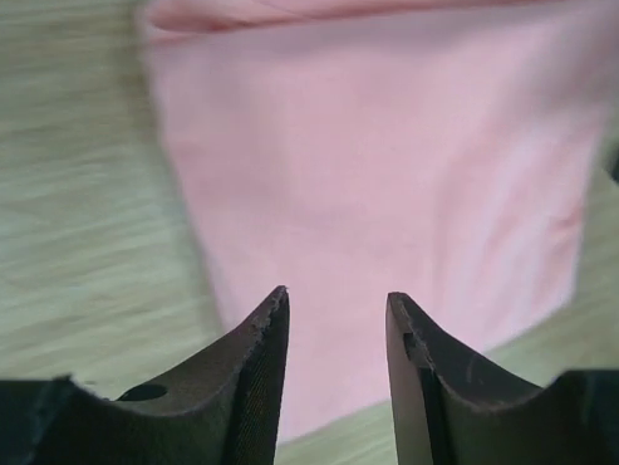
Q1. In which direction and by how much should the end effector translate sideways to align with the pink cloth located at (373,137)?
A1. Right: 0.014m

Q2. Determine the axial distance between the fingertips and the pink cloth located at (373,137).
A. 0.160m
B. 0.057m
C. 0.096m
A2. C

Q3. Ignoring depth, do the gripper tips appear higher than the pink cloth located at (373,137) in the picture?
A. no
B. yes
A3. A

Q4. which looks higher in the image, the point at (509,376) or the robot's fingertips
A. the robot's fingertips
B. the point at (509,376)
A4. A

